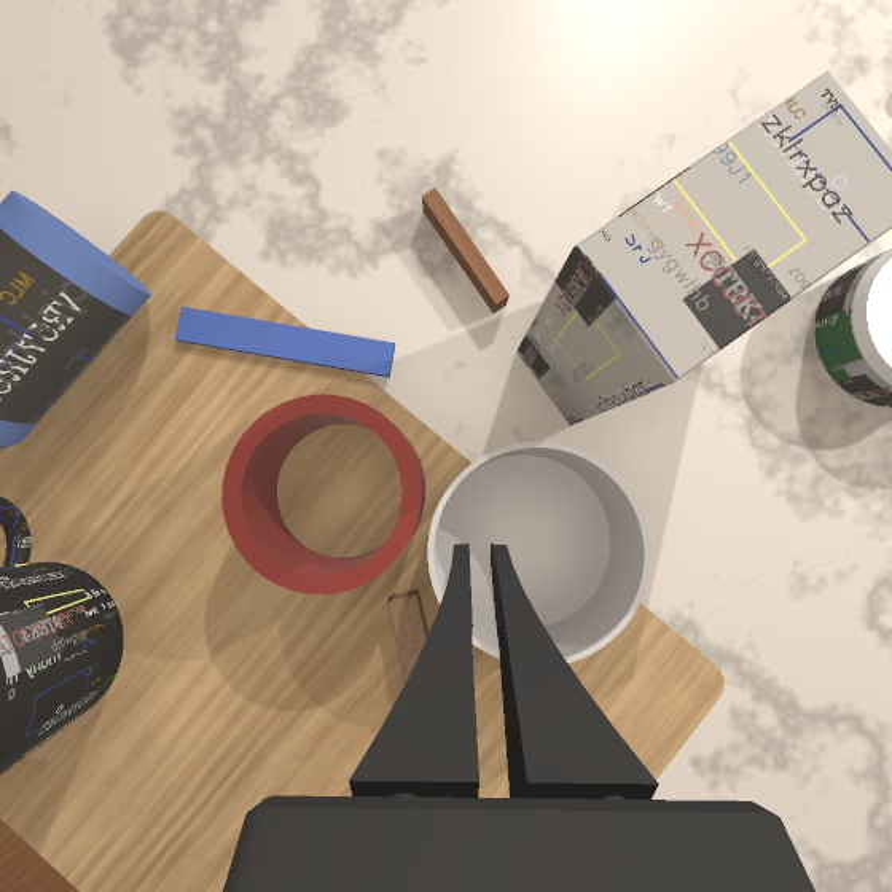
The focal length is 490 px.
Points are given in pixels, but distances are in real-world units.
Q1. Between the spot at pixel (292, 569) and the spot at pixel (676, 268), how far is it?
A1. 198 millimetres

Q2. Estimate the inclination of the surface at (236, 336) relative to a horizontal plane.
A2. 0°

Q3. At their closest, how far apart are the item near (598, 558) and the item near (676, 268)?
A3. 18 millimetres

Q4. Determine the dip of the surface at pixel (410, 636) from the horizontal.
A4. 0°

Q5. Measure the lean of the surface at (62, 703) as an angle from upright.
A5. 3°

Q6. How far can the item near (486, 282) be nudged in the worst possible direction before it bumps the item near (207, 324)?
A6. 58 millimetres

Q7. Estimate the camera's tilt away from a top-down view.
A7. 4°

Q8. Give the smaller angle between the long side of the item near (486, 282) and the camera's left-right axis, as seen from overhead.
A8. 56°

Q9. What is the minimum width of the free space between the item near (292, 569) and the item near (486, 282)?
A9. 87 millimetres

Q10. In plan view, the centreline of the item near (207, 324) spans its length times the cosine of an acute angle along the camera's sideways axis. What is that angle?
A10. 10°

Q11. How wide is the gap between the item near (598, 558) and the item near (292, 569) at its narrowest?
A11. 7 millimetres

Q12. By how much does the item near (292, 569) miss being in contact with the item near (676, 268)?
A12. 80 millimetres

